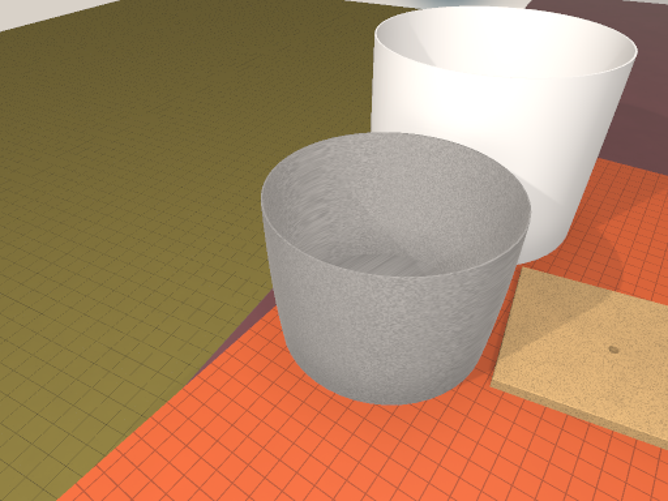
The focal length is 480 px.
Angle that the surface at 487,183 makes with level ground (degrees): 89
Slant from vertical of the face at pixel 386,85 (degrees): 0
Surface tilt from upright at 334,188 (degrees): 1
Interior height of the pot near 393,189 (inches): 4.5
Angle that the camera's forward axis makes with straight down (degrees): 51
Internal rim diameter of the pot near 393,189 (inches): 6.5
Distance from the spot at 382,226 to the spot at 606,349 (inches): 7.6
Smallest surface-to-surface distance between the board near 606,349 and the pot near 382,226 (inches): 0.4
